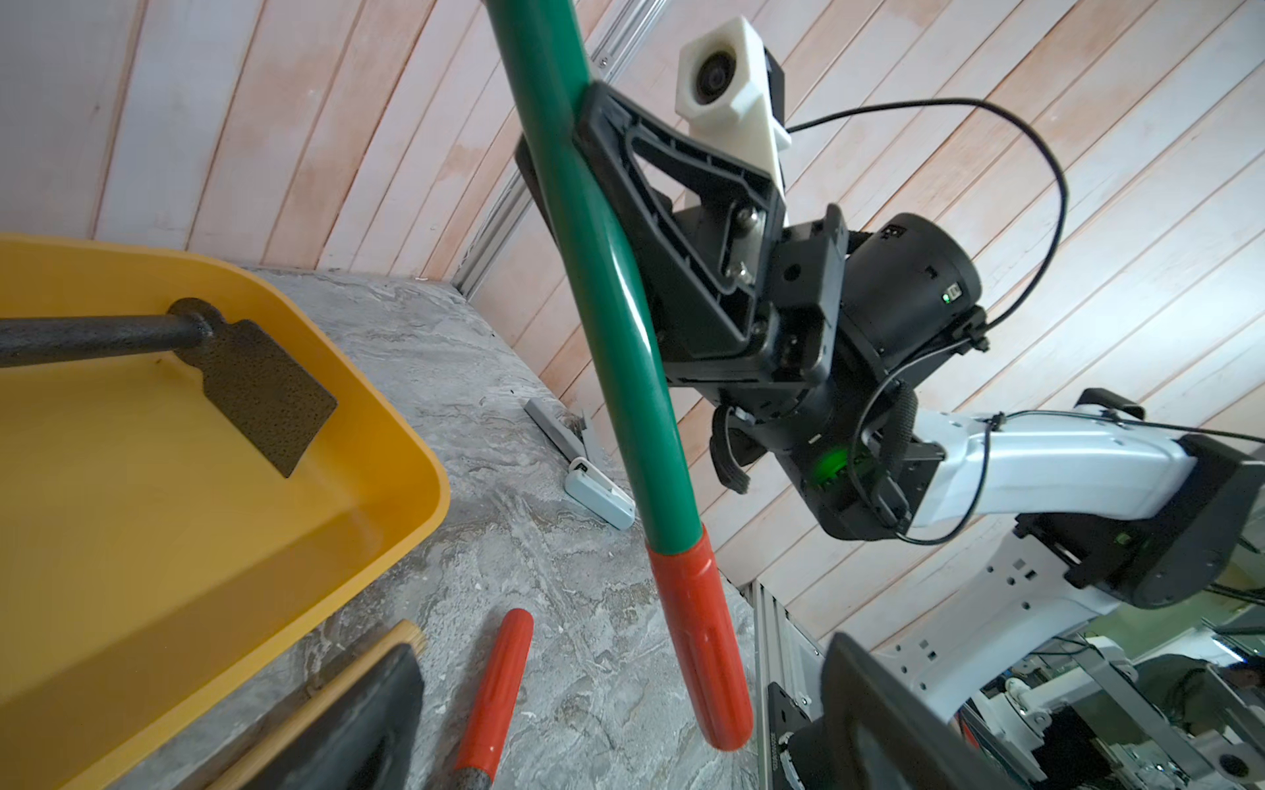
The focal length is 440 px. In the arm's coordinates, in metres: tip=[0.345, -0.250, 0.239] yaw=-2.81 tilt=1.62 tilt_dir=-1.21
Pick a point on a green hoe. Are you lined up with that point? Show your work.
Green hoe: at (603, 308)
Where the gripper would land, going straight down: below the image
Error right in the image: about -0.039 m
Error up in the image: about 0.056 m
Image right, in the arm's axes = (cos(yaw), sin(yaw)) = (cos(-2.81), sin(-2.81)) = (-0.946, -0.326)
Image up, in the arm's axes = (-sin(yaw), cos(yaw)) = (0.326, -0.946)
Move = error right * image right + error up * image up = -0.039 * (-0.946, -0.326) + 0.056 * (0.326, -0.946) = (0.055, -0.040) m
Target = tip + move = (0.345, -0.250) + (0.055, -0.040) = (0.400, -0.290) m
Length of the move = sqrt(0.055^2 + (-0.040)^2) = 0.068 m
Lined up (within 0.02 m)? 0.068 >= 0.02, so no
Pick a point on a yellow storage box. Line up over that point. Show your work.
Yellow storage box: at (206, 547)
Where the gripper would land, going straight down: below the image
Error right in the image: about -0.133 m
Error up in the image: about 0.136 m
Image right, in the arm's axes = (cos(yaw), sin(yaw)) = (cos(-2.81), sin(-2.81)) = (-0.946, -0.326)
Image up, in the arm's axes = (-sin(yaw), cos(yaw)) = (0.326, -0.946)
Move = error right * image right + error up * image up = -0.133 * (-0.946, -0.326) + 0.136 * (0.326, -0.946) = (0.170, -0.085) m
Target = tip + move = (0.345, -0.250) + (0.170, -0.085) = (0.515, -0.335) m
Length of the move = sqrt(0.170^2 + (-0.085)^2) = 0.190 m
Lined up before moving (within 0.02 m)? 0.190 >= 0.02, so no
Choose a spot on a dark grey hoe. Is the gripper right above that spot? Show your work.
Dark grey hoe: at (260, 397)
Where the gripper would land, going straight down: below the image
Error right in the image: about -0.175 m
Error up in the image: about 0.217 m
Image right, in the arm's axes = (cos(yaw), sin(yaw)) = (cos(-2.81), sin(-2.81)) = (-0.946, -0.326)
Image up, in the arm's axes = (-sin(yaw), cos(yaw)) = (0.326, -0.946)
Move = error right * image right + error up * image up = -0.175 * (-0.946, -0.326) + 0.217 * (0.326, -0.946) = (0.236, -0.148) m
Target = tip + move = (0.345, -0.250) + (0.236, -0.148) = (0.581, -0.398) m
Length of the move = sqrt(0.236^2 + (-0.148)^2) = 0.279 m
Lined up (within 0.02 m)? 0.279 >= 0.02, so no
